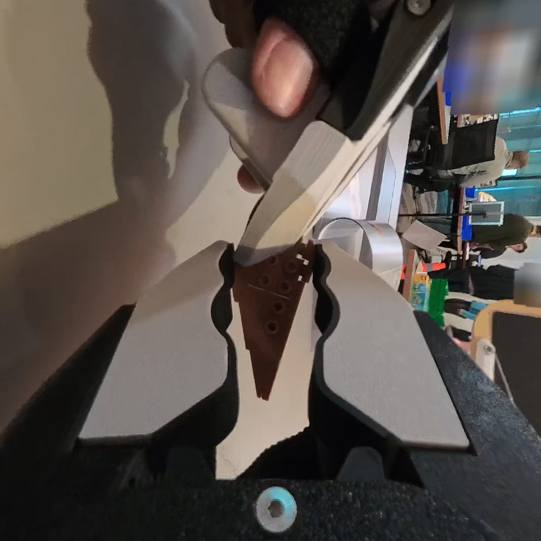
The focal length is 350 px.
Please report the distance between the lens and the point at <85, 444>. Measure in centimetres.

6.2

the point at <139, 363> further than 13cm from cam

nope

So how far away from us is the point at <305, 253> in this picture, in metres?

0.132

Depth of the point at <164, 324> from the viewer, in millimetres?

88

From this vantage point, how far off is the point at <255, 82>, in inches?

4.1

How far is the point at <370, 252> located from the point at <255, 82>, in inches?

9.4

